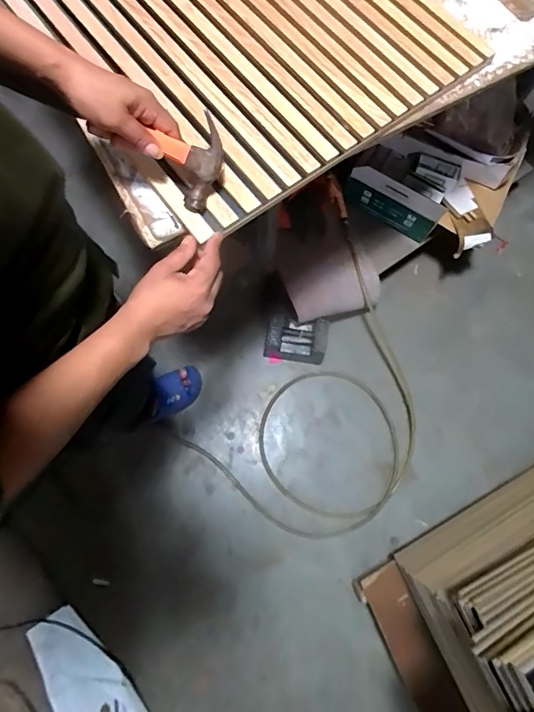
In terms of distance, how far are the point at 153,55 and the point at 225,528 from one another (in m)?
1.062

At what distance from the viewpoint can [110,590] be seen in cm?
117.4

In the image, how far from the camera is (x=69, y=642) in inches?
45.42

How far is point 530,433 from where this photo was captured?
120.2cm

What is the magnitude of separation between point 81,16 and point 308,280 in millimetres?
764

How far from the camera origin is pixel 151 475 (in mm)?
1211

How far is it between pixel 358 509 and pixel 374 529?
0.060 meters

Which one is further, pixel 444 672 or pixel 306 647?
pixel 306 647

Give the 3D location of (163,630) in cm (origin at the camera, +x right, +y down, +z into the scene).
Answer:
(-23.1, 61.1, 116.0)

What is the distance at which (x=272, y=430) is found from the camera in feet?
4.108

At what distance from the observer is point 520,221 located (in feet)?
4.478

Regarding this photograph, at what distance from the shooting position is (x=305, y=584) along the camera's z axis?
119.0 cm

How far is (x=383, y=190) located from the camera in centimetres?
104.8

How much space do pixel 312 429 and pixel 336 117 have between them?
0.876 meters

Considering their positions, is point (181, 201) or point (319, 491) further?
point (319, 491)

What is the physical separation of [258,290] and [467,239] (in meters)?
0.580

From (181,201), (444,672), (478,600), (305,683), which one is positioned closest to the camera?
(181,201)

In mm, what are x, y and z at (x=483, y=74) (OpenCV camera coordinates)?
(315, -409, 562)

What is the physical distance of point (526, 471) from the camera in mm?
1157

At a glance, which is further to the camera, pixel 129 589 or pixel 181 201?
pixel 129 589

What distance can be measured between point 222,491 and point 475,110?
119.4 centimetres

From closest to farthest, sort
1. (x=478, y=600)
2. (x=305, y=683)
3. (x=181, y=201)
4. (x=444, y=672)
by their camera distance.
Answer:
(x=181, y=201)
(x=478, y=600)
(x=444, y=672)
(x=305, y=683)

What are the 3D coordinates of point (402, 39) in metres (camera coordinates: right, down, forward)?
(0.194, -0.456, 0.554)
